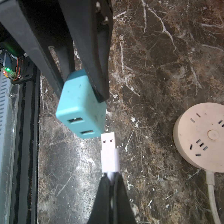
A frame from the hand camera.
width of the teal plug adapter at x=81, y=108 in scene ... 32 millimetres.
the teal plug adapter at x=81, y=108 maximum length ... 50 millimetres.
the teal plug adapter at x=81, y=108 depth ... 86 millimetres.
